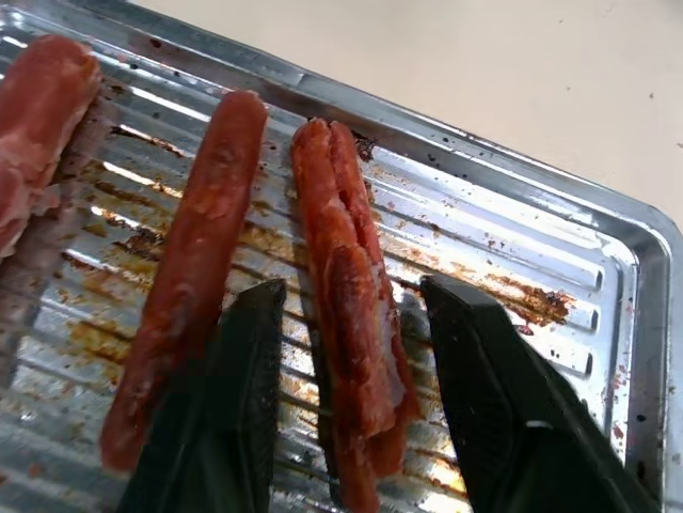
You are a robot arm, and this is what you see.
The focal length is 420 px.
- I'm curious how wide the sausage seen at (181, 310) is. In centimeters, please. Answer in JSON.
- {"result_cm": 1.5}
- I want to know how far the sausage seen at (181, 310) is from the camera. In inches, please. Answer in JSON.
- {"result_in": 3.5}
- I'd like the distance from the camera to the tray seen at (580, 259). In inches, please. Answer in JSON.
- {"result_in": 4.8}
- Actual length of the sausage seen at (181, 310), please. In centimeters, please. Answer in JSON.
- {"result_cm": 9.2}
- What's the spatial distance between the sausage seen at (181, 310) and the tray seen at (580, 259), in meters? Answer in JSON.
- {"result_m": 0.110}
